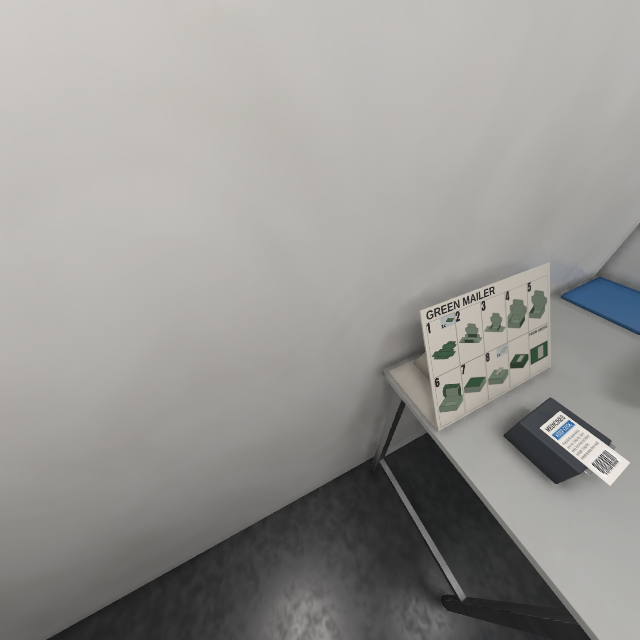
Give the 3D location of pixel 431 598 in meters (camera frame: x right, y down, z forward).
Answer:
(0.441, 1.102, 0.936)

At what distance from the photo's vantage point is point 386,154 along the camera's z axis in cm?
32.5

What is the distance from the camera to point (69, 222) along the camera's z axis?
0.765 ft

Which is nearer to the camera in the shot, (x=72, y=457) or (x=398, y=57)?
(x=398, y=57)

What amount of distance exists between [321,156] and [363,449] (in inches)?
47.65

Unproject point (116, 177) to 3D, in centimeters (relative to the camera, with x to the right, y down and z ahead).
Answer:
(-19.6, -13.7, 22.8)

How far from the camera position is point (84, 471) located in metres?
0.448

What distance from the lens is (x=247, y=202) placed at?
28.9 centimetres

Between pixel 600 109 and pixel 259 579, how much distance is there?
1.763 metres

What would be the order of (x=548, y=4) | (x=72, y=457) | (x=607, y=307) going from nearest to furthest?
(x=548, y=4) < (x=72, y=457) < (x=607, y=307)

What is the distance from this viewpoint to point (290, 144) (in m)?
0.271

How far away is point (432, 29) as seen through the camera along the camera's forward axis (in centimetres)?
26.2

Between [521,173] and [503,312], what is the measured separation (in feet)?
0.967

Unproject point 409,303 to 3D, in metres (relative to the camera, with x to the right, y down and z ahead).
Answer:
(0.213, -0.039, 0.564)

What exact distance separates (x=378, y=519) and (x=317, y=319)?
1184 millimetres

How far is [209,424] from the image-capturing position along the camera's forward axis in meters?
0.522

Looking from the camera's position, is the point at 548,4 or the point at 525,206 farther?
the point at 525,206

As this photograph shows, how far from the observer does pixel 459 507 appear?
114.0 cm

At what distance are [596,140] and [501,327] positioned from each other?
421mm

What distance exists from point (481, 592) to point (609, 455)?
97.1 centimetres

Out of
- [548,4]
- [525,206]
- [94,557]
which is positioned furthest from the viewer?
[94,557]

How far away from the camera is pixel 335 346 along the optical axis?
1.782 feet

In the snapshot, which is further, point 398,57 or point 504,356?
point 504,356
